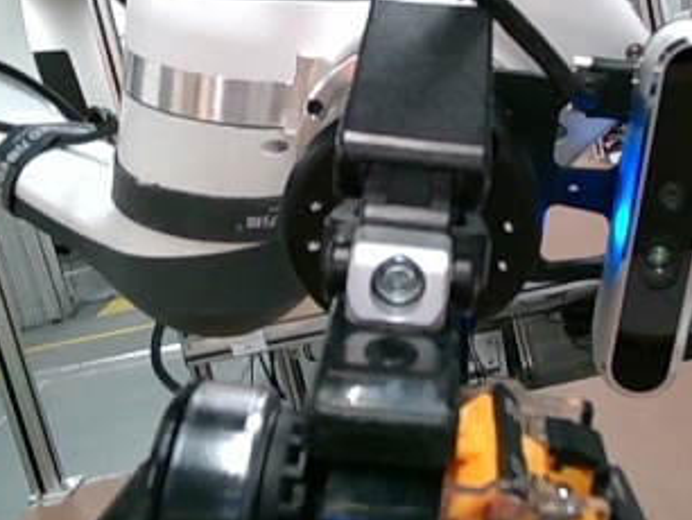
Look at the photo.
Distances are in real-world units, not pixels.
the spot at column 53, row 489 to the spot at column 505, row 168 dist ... 1334 mm
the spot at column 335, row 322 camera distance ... 146 mm
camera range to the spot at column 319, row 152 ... 232 mm
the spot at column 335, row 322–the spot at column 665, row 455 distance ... 1030 mm
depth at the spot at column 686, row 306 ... 242 mm
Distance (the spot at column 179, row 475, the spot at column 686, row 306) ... 165 mm
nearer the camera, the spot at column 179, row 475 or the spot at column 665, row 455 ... The spot at column 179, row 475
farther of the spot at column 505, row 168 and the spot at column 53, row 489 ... The spot at column 53, row 489
